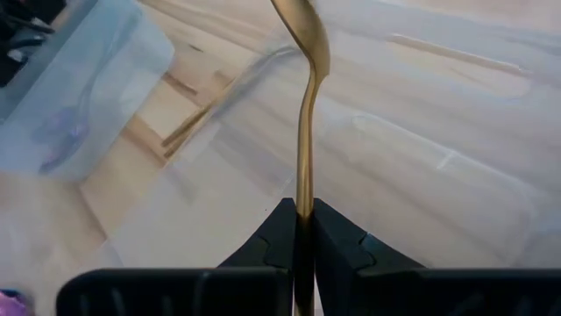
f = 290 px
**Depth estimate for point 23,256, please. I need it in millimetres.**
275 mm

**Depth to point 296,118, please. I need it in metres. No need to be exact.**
0.21 m

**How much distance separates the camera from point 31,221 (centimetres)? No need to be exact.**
29 cm

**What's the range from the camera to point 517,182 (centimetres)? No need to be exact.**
14 cm

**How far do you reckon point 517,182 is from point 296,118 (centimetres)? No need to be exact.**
13 cm

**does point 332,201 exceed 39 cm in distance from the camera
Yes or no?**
No

